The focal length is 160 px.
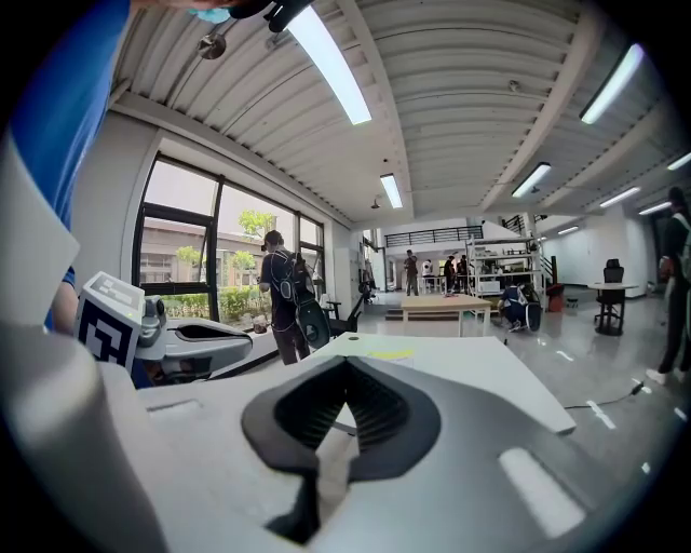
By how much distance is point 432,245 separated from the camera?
4.832 metres

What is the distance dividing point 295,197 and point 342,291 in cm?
221.4

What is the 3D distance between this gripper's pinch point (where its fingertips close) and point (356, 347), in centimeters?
66.5

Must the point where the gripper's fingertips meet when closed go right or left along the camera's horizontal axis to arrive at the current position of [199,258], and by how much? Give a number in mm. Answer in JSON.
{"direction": "left", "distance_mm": 1791}

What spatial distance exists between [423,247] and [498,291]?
2643 mm

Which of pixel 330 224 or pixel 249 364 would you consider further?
pixel 330 224

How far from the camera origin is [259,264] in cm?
241.9

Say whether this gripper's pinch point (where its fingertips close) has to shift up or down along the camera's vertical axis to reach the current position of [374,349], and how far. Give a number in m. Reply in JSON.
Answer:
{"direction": "down", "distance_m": 0.267}

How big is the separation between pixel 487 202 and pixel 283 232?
4606 mm

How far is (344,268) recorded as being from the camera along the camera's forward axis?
3705 mm

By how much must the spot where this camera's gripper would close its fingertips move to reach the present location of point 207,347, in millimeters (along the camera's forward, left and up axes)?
(22, 135, -19)

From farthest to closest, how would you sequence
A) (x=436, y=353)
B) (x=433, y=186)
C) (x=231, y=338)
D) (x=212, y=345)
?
(x=433, y=186) → (x=436, y=353) → (x=231, y=338) → (x=212, y=345)

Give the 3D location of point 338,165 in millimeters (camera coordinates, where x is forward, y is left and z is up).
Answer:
(2260, 133, 1737)

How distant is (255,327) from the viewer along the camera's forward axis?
2.086 meters

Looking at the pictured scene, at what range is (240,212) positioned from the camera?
81.74 inches

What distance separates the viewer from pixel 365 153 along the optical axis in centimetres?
200.2

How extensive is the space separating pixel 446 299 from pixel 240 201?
3.179 meters

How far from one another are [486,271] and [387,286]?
2789 millimetres

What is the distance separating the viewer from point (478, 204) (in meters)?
3.351

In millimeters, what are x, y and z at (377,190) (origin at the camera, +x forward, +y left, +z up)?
(3048, -615, 1746)

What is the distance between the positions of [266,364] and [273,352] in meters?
0.239

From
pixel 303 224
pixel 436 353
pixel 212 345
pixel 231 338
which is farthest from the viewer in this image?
pixel 303 224

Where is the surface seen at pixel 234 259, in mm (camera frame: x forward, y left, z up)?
(2031, 1582, 241)

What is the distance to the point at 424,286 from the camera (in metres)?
4.722

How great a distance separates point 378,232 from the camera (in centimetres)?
525.1

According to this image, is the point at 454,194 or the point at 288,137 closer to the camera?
the point at 288,137

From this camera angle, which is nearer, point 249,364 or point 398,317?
point 249,364
